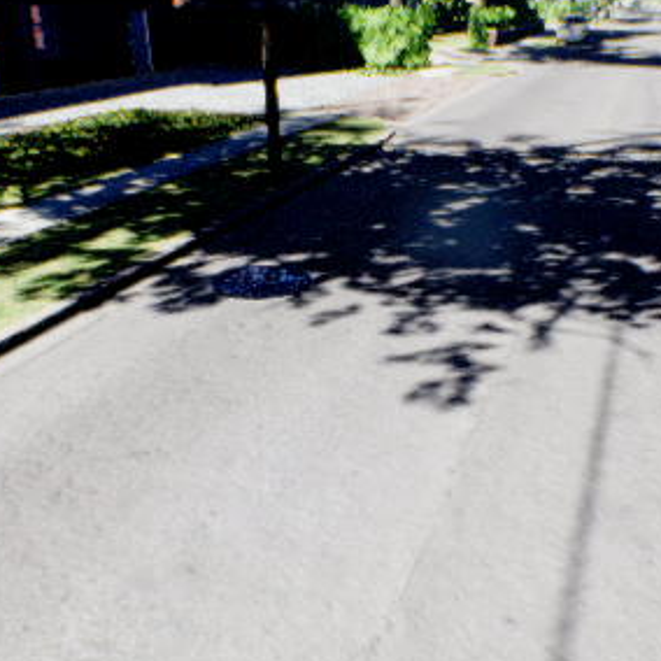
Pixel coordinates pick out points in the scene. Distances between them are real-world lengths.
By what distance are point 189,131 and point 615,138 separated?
977 centimetres

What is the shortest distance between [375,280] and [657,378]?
339 cm

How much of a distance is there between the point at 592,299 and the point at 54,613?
239 inches

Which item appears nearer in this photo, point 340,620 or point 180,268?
point 340,620

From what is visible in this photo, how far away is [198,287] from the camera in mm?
8509

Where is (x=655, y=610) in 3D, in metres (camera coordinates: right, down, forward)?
(1.76, 1.52, 3.89)

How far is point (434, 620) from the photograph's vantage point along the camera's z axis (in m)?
3.91

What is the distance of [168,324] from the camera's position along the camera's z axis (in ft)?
24.8

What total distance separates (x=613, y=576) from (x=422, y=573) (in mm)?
1090

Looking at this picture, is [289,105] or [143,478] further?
[289,105]

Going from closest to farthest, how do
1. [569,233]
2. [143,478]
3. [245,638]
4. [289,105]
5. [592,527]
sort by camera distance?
[245,638] < [592,527] < [143,478] < [569,233] < [289,105]

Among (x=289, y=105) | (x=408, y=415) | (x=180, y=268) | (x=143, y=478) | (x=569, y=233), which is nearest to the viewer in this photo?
(x=143, y=478)

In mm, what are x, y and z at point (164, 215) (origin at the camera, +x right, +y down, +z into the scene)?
(-2348, -1638, 10829)

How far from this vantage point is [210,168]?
13.6m

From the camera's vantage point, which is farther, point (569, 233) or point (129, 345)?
point (569, 233)

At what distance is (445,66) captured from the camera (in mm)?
31458

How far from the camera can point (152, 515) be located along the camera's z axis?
15.7ft

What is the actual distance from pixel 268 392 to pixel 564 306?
345 centimetres

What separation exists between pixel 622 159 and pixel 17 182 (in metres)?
11.2

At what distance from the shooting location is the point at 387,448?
17.8 feet

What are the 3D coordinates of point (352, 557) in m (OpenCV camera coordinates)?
(0.14, 1.34, 4.37)

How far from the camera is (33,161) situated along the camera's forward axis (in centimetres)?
1439

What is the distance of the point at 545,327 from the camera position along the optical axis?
728 cm
